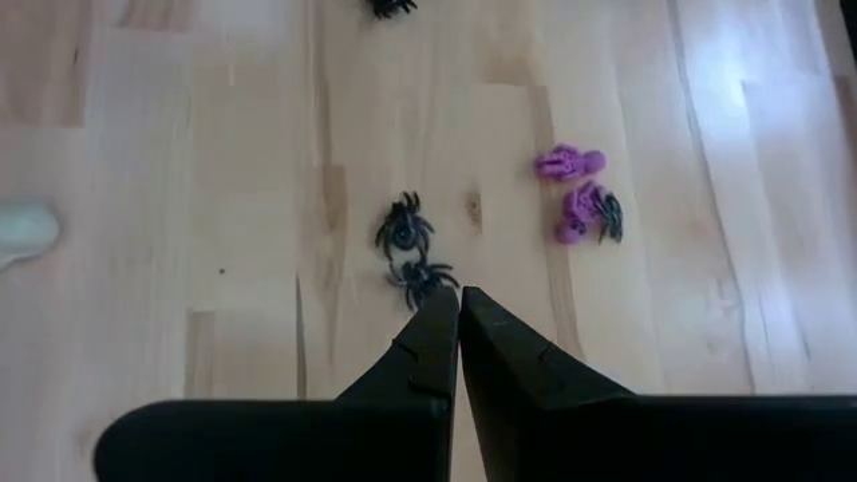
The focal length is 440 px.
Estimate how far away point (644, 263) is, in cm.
22.6
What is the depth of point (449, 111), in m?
0.219
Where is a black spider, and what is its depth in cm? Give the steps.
Location: (403, 233)
Opposite edges: (375, 240), (422, 218)
Apparent size = sqrt((422 - 375)^2 + (240 - 218)^2) = 52 px
Real size: about 2.4 cm
Distance from the camera = focal length * real size / apparent size = 440 * 2.4 / 52 = 20.3 cm
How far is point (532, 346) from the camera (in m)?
0.075
